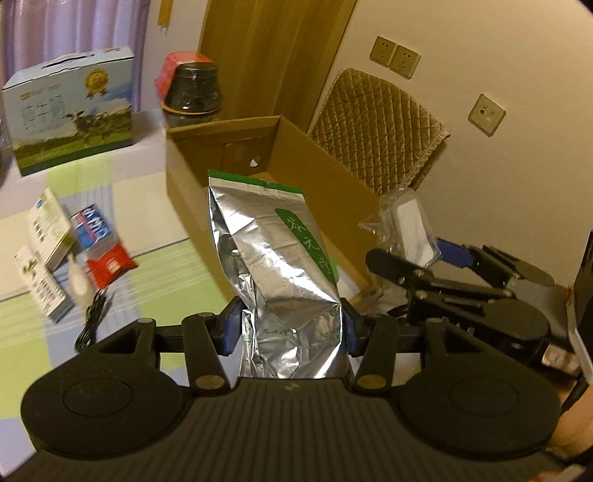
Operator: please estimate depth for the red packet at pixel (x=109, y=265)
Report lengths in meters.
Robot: 0.30 m
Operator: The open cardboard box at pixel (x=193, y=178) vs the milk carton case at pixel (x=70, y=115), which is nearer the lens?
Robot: the open cardboard box
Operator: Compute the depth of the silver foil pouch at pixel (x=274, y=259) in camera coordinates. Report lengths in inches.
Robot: 5 in
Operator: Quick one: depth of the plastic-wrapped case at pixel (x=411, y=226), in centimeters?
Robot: 20 cm
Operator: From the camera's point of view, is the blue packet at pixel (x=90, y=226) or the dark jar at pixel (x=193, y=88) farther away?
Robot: the dark jar
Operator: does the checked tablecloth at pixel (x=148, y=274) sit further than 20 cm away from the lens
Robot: yes
